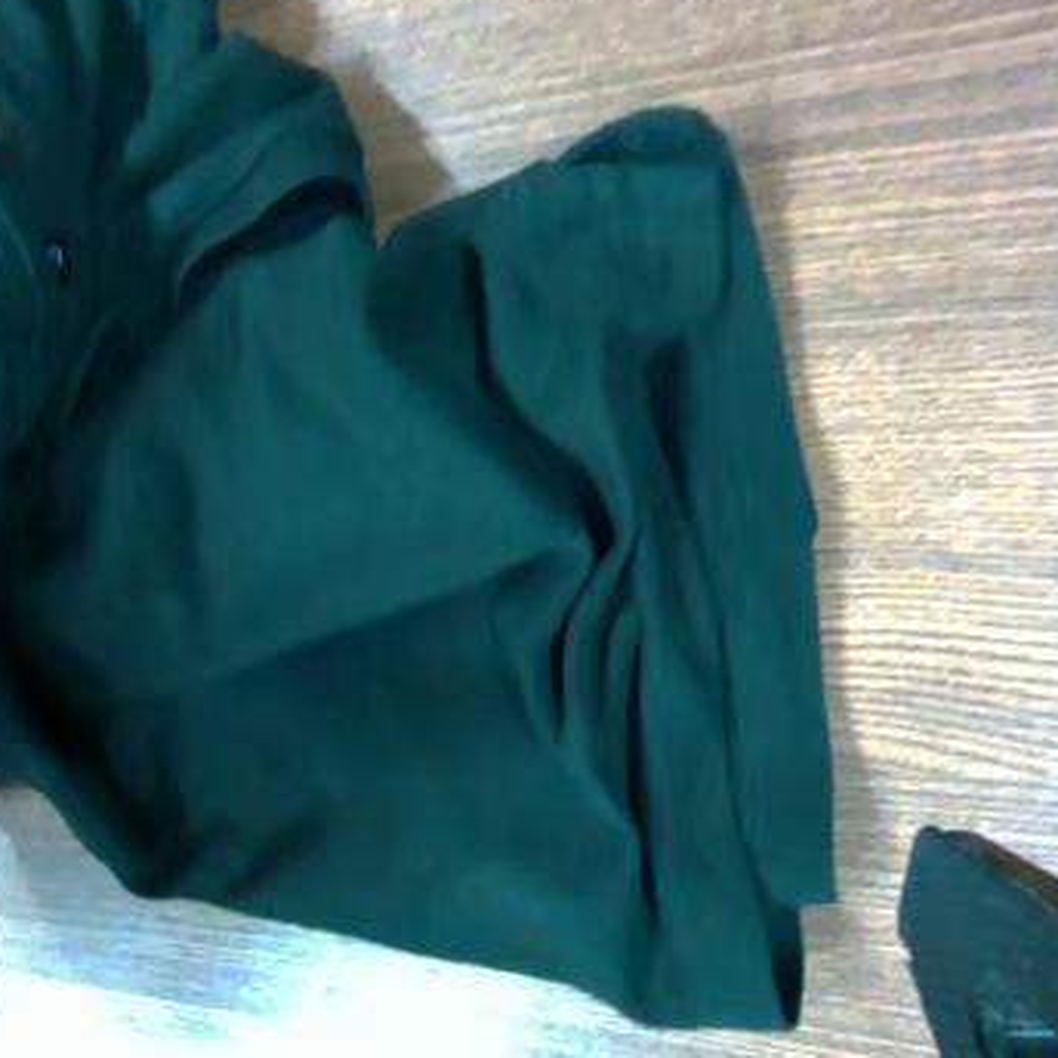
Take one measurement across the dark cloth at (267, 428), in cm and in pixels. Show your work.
Actual span ≈ 23.5 cm
Edges: (201, 900), (317, 75)
Span in the image = sqrt((317 - 201)^2 + (900 - 75)^2) = 833 px
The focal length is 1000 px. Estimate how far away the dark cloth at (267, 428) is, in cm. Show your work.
Depth = focal length * actual span / span in the image = 1000 * 23.5 / 833 = 28.2 cm
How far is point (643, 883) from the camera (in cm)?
24.2
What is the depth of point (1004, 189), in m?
0.225
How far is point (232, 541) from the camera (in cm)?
26.0
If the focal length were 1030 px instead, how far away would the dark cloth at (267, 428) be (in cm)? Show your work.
Depth = focal length * actual span / span in the image = 1030 * 23.5 / 833 = 29.1 cm
